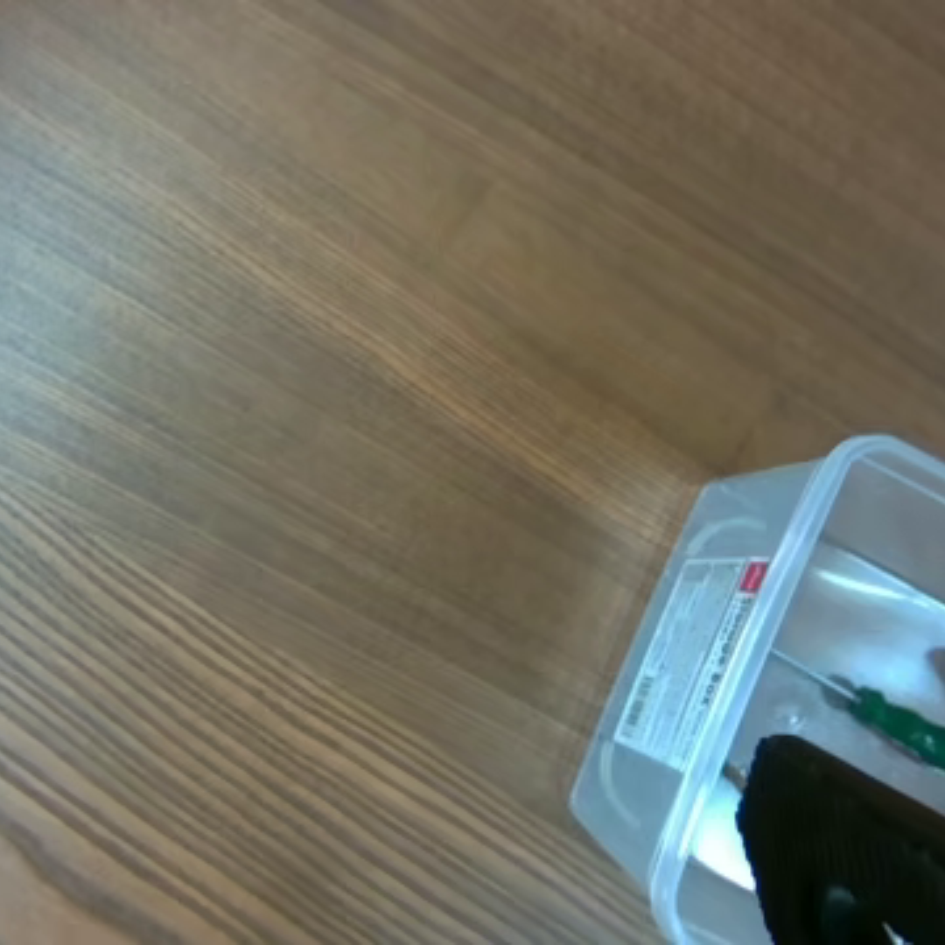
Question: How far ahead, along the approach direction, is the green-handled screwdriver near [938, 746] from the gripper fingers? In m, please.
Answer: 0.219 meters.

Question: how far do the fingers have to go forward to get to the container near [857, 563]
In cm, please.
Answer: 26.0 centimeters.

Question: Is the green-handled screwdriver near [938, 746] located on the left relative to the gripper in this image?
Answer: No.

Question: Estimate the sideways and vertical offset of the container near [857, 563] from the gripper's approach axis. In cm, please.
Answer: Right 23.3 centimeters, down 13.4 centimeters.

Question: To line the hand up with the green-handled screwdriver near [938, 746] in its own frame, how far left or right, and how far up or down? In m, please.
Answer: Right 0.268 meters, down 0.207 meters.

